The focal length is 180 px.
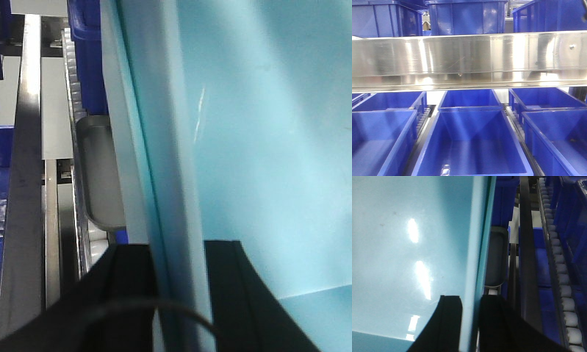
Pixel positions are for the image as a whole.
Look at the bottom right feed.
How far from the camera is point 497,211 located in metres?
0.528

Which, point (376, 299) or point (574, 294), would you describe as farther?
point (574, 294)

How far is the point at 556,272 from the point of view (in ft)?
1.500

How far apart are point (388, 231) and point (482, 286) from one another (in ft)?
0.440

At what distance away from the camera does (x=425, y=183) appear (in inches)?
7.25

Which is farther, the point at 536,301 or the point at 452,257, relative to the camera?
the point at 536,301

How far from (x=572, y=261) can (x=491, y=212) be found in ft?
1.335

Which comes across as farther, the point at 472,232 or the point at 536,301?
the point at 536,301

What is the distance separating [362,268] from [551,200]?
63.7 centimetres

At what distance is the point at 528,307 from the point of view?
0.374 m

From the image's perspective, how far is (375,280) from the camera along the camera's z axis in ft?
0.665

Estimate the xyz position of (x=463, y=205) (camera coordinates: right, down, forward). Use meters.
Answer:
(-0.006, -0.056, 0.191)

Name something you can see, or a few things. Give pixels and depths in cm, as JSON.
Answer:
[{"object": "pale sky-blue bin", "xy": [407, 249], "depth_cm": 19.4}]

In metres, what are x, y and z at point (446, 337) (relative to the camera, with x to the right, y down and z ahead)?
(-0.009, 0.032, 0.073)

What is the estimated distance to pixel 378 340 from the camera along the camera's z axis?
0.205 m

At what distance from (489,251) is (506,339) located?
0.441m

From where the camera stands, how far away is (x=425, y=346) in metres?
0.067

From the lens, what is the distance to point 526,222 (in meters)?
0.558
